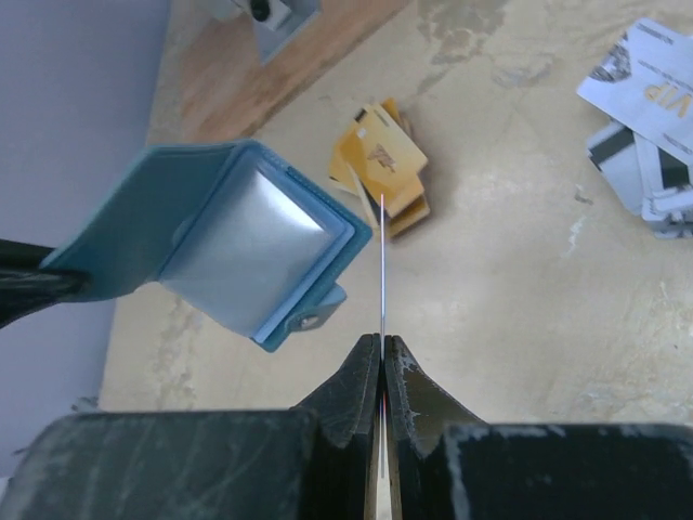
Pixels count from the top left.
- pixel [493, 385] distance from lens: 0.31 m
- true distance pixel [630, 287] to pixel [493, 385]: 0.11 m
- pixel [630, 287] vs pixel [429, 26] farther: pixel [429, 26]
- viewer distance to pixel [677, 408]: 0.24 m
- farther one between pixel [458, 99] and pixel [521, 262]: pixel [458, 99]
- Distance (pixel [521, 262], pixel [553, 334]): 0.05 m
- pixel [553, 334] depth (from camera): 0.29 m
